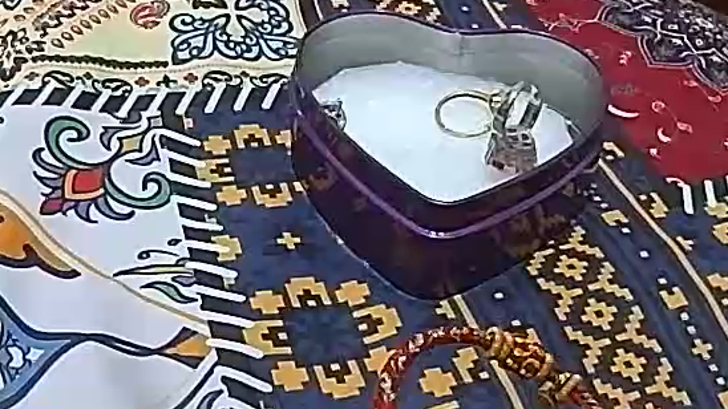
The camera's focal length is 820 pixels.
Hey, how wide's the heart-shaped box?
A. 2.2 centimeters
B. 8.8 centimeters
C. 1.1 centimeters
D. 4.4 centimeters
B.
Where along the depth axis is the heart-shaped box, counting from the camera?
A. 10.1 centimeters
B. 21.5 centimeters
B.
